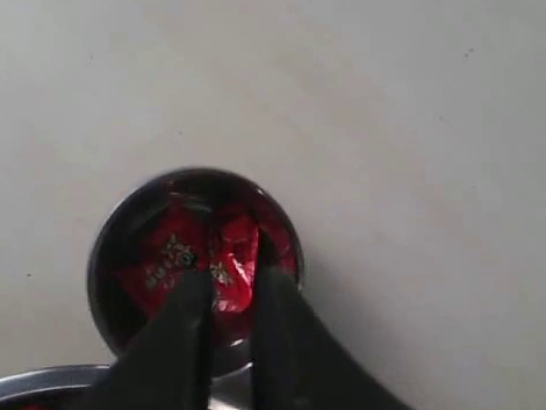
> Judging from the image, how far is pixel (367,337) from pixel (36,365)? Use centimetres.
~14.3 centimeters
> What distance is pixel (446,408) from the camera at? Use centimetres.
~27.4 centimeters
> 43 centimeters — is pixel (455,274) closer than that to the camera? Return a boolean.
True
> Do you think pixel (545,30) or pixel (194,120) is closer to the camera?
Pixel (194,120)
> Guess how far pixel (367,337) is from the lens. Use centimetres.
~26.8 centimeters
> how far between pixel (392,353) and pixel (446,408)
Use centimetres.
~3.5 centimeters
